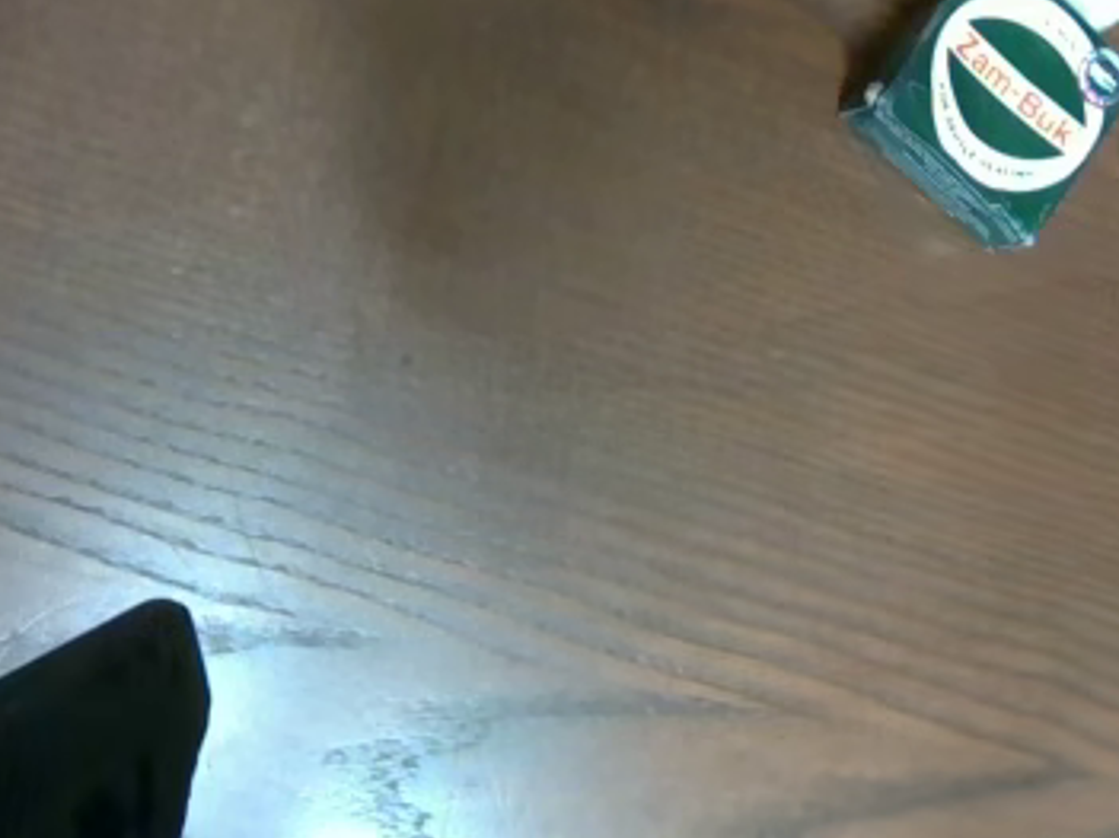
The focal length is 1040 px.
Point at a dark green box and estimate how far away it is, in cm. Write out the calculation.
Location: (989, 106)
Endpoints: (927, 192), (1076, 17)
Apparent size = sqrt((1076 - 927)^2 + (192 - 17)^2) = 230 px
Actual size ≈ 6.5 cm
Distance from the camera = focal length * actual size / apparent size = 1040 * 6.5 / 230 = 29.4 cm
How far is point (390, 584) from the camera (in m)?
0.27
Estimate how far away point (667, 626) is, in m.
0.29
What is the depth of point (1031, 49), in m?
0.29
